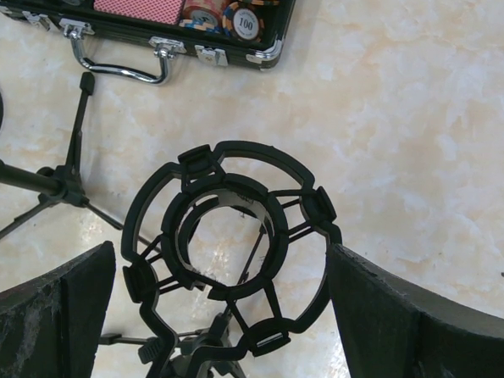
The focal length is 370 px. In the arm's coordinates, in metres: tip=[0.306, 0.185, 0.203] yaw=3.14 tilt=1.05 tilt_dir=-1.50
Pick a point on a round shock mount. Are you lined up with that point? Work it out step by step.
Round shock mount: at (235, 191)
Where the gripper would land if it went straight down: (251, 260)
Error right in the picture ≈ 0.004 m
Error up in the picture ≈ 0.029 m
Picture right, in the arm's axes = (cos(yaw), sin(yaw)) = (cos(3.14), sin(3.14)) = (-1.000, 0.002)
Picture up, in the arm's axes = (-sin(yaw), cos(yaw)) = (-0.002, -1.000)
Move = error right × picture right + error up × picture up = 0.004 × (-1.000, 0.002) + 0.029 × (-0.002, -1.000) = (-0.004, -0.029) m
Target = tip + move = (0.306, 0.185) + (-0.004, -0.029) = (0.302, 0.156) m
Distance to move = √((-0.004)² + (-0.029)²) = 0.029 m
Lined up (within 0.02 m)? 0.029 ≥ 0.02, so no
